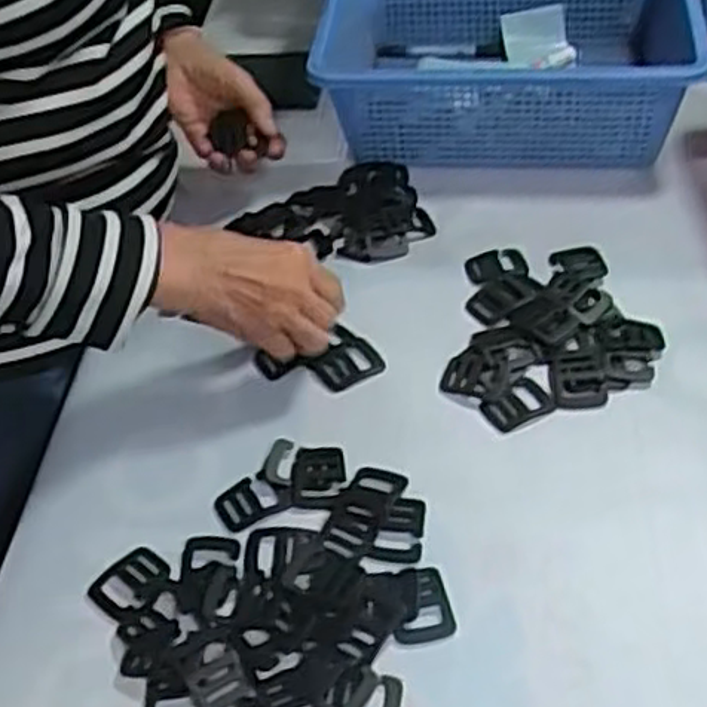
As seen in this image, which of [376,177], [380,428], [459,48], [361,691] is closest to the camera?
[361,691]

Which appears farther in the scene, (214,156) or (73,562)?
(214,156)

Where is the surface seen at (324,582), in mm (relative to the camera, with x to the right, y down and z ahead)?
(-16, 129, 544)

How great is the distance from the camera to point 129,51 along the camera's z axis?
632 mm

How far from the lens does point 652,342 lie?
0.649m

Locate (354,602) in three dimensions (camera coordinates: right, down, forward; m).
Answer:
(0.000, 0.137, 0.532)

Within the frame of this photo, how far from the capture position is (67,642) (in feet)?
1.778

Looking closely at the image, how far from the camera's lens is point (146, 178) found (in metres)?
0.698

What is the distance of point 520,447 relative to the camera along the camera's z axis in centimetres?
60.6

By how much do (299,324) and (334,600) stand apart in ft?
0.562

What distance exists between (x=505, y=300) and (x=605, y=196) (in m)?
0.146

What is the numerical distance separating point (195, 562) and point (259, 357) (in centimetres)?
16.4

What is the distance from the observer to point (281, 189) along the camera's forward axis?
81.0 centimetres

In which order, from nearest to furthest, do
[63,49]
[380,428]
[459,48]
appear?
[63,49], [380,428], [459,48]

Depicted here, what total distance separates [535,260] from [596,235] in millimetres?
55

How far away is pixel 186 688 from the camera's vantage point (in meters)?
0.510

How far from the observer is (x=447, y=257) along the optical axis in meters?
0.734

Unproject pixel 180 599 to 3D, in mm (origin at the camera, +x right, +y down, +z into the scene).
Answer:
(-98, 139, 547)

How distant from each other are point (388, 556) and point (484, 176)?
36.8cm

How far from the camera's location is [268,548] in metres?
0.568

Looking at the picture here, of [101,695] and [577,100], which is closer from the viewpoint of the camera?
[101,695]

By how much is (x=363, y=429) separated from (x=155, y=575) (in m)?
0.156
